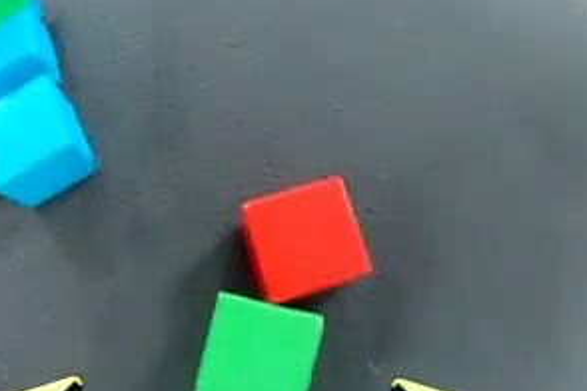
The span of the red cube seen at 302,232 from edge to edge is 1.3 in.
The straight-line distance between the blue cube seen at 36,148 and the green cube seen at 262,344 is 3.5 in.
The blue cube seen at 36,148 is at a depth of 4.7 in.
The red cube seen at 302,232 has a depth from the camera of 4.6 in.
